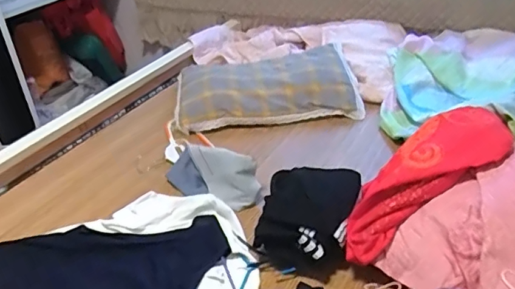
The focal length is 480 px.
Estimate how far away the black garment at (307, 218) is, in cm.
96.1
